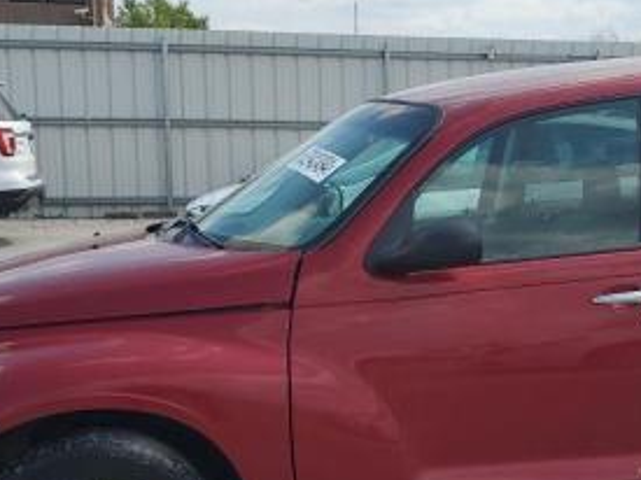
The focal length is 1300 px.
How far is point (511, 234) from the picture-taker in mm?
3955

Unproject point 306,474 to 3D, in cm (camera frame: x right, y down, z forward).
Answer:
(-4, 68, 378)

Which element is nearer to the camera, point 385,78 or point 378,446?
point 378,446

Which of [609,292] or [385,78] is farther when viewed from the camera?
[385,78]

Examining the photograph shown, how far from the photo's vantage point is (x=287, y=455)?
3767 millimetres

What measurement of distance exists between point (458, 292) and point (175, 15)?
5590cm

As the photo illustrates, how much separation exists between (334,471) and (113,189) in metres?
15.2

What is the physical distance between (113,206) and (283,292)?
49.5ft

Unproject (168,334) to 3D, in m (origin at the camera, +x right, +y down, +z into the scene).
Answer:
(-0.43, 0.27, 3.78)

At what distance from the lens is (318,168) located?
4438 mm

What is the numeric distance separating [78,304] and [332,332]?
729 millimetres

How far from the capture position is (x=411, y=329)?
3817 millimetres

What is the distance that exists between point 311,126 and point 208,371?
15324mm

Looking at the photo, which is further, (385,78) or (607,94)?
(385,78)

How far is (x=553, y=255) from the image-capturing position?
3940mm

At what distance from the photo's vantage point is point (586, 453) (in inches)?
155

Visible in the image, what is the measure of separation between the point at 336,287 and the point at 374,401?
0.35 m

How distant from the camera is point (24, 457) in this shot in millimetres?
3700

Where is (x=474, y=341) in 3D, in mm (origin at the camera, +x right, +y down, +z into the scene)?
(454, 299, 3824)

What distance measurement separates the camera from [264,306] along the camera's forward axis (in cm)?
382

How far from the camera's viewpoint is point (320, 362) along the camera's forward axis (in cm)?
379
